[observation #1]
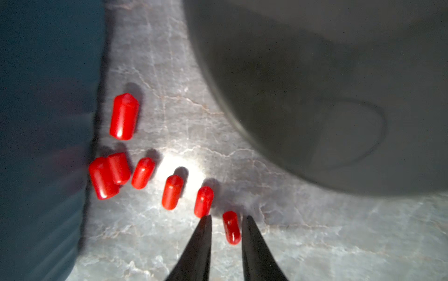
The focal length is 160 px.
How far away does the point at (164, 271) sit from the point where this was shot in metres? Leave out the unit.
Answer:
0.120
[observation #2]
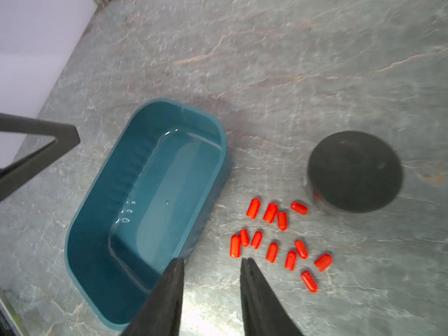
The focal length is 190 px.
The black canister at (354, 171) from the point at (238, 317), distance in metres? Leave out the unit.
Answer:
0.187
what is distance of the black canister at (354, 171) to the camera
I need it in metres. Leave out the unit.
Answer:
0.171
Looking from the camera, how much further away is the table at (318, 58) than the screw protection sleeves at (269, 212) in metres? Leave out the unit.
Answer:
0.047
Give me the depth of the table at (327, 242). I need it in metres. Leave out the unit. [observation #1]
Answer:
0.098
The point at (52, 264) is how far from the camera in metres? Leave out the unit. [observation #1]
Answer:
0.093
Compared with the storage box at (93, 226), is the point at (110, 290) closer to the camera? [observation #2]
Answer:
yep
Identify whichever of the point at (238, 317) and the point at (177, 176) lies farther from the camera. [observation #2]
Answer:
point at (177, 176)
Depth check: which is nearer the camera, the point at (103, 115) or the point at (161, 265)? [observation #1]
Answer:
point at (103, 115)
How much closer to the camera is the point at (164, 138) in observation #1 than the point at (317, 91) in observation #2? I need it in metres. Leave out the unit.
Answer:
0.169
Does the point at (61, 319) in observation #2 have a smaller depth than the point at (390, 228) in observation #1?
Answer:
nope
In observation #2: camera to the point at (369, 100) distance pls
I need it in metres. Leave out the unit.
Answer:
0.241
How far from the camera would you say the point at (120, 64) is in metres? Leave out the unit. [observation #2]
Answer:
0.416
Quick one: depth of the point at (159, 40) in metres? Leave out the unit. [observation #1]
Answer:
0.081
